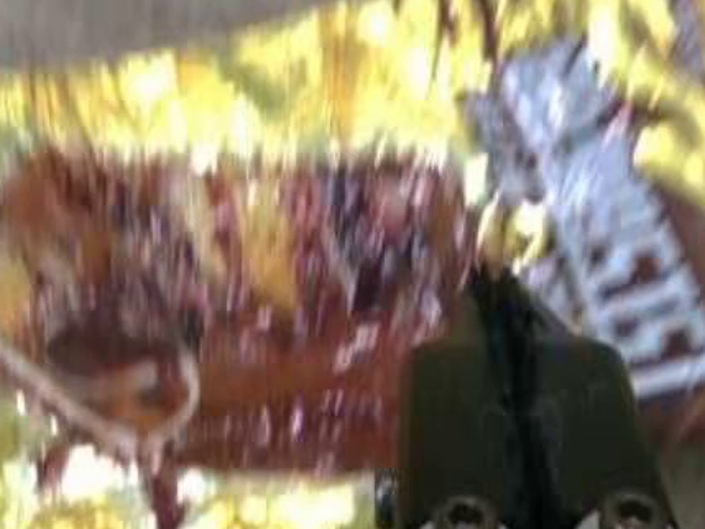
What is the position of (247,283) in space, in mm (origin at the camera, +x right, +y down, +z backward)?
(-15, 2, -119)

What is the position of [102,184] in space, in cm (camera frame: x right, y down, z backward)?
(-3.8, -0.9, -12.7)

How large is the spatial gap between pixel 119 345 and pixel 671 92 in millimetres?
85

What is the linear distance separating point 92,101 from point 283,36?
3.1 centimetres

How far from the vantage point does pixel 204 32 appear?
0.160 meters

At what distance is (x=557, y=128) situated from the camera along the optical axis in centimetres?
12.1

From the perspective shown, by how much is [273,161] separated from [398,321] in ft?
0.092

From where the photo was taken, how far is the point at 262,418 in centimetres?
11.2

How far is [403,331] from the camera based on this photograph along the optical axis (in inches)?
4.57

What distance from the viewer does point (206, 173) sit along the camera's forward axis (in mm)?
127

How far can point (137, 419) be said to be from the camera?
0.113 m

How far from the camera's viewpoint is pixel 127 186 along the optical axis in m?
0.127

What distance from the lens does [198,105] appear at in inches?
5.20

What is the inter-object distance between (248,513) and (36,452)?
29mm

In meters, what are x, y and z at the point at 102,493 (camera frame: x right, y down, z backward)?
(-0.033, 0.023, -0.110)

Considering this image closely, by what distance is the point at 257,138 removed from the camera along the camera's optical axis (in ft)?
0.422

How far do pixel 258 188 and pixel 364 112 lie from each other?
0.019 metres
